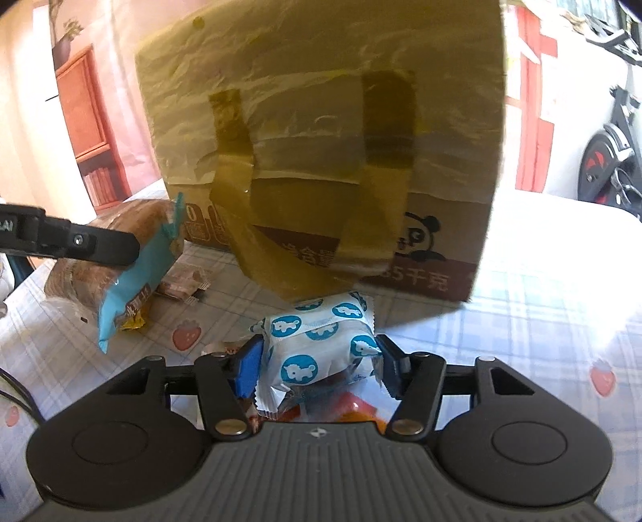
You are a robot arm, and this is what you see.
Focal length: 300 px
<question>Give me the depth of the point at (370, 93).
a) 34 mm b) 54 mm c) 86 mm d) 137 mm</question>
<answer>d</answer>
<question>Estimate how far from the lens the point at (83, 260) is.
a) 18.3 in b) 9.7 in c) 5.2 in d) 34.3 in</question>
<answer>c</answer>
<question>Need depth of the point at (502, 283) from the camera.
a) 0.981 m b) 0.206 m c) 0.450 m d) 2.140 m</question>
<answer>b</answer>
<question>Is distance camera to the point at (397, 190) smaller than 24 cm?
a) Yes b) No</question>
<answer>a</answer>
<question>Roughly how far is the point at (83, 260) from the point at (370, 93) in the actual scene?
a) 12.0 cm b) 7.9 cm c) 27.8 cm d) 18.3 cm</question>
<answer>d</answer>
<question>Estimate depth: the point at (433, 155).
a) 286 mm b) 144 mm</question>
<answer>b</answer>
